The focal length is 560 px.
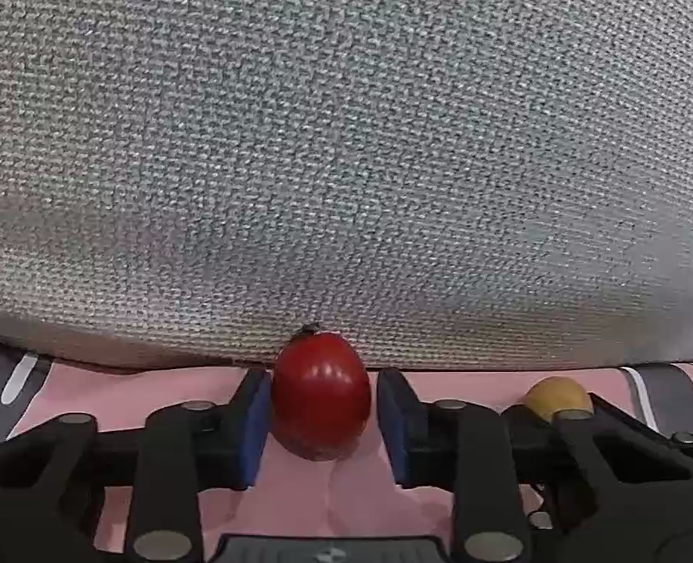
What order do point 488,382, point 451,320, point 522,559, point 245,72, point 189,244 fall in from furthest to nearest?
1. point 488,382
2. point 451,320
3. point 189,244
4. point 245,72
5. point 522,559

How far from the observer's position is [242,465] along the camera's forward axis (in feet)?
0.311

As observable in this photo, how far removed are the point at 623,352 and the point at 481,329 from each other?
6.6 centimetres

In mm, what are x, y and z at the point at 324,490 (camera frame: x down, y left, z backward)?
(53, 5, -135)

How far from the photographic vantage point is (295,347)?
0.429ft

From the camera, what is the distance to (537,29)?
0.095 m

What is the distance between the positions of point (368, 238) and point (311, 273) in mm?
14

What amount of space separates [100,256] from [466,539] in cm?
8.6

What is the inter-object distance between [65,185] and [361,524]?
104 mm

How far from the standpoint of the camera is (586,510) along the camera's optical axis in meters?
0.070

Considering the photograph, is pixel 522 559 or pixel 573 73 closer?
pixel 522 559

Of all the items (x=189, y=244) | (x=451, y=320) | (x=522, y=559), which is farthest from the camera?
(x=451, y=320)

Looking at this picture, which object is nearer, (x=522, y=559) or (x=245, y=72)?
(x=522, y=559)

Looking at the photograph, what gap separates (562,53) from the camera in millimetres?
99

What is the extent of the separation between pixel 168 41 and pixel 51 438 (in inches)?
2.71

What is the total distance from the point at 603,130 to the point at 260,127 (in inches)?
2.94

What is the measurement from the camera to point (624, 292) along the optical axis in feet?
0.497

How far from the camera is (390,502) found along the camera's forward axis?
0.136 m

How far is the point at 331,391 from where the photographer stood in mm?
129

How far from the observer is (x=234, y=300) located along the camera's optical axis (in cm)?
12.2

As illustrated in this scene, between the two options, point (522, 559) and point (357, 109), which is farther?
point (357, 109)

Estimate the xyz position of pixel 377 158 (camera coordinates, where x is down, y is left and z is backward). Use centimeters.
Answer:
(-2.3, -0.6, -10.6)

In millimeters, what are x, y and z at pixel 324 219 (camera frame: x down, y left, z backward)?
(-12, 4, -112)
